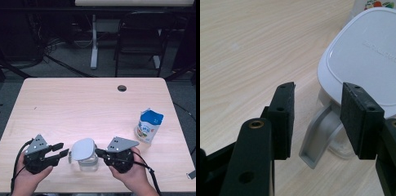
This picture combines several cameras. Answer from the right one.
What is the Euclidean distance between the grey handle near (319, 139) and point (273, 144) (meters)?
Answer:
Approximately 0.071 meters.
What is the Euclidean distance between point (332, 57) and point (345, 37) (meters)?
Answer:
Approximately 0.021 meters.
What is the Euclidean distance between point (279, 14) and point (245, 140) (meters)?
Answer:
Approximately 0.396 meters.
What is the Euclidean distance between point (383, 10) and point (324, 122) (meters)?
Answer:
Approximately 0.102 meters.
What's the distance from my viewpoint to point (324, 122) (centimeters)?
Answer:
About 14.0 centimeters.
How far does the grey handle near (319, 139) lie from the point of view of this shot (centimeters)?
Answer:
About 14.5 centimeters.
